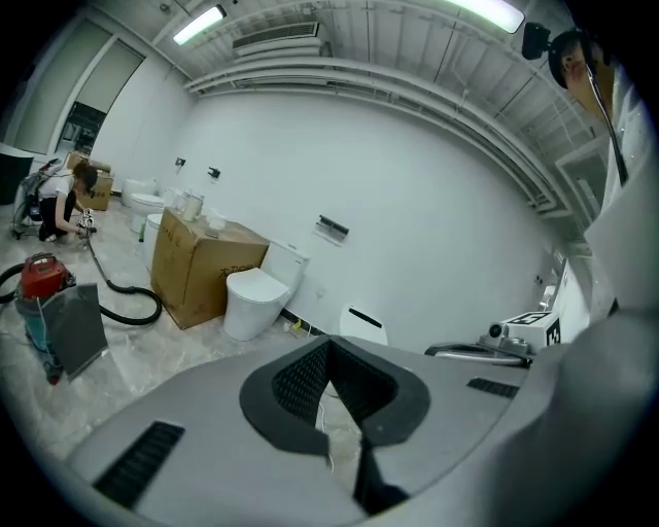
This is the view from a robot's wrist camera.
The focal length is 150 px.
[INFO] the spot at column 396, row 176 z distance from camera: 1.26 m
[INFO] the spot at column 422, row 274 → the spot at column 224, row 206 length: 2.22 m
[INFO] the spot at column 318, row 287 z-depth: 1.43 m
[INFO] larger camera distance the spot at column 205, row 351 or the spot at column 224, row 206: the spot at column 224, row 206
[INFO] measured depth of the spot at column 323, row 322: 1.43 m
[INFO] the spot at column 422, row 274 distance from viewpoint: 1.26 m
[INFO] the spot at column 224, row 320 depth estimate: 0.96 m
